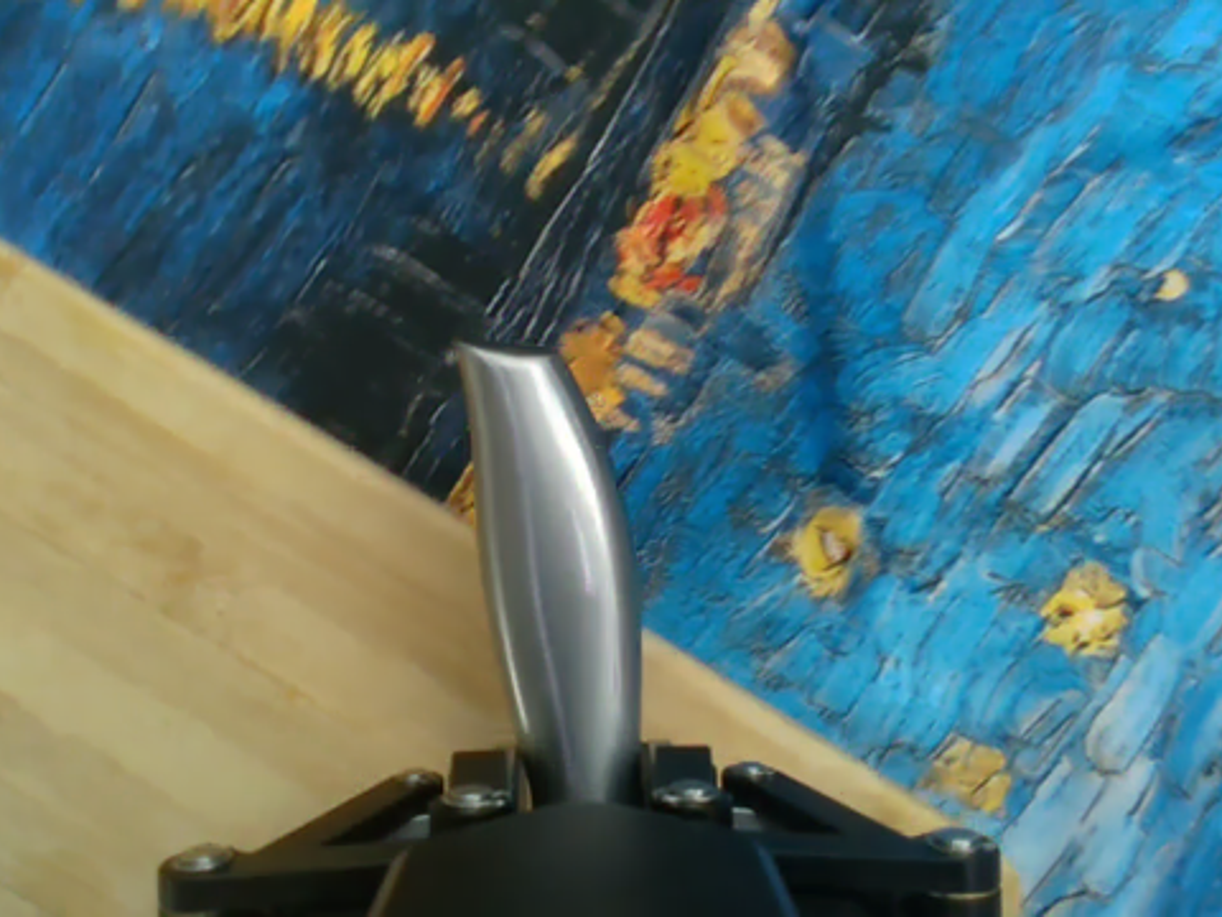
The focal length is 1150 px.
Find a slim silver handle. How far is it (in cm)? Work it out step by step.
Position in the image: (553, 533)
Endpoints: (484, 580), (633, 564)
Span in pixels = √((633 − 484)² + (580 − 564)²) = 150 px
Actual span ≈ 2.2 cm
Distance = focal length × actual span / span in pixels = 1150 × 2.2 / 150 = 16.9 cm
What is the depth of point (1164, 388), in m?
0.302
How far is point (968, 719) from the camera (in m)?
0.307
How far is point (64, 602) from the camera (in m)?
0.292
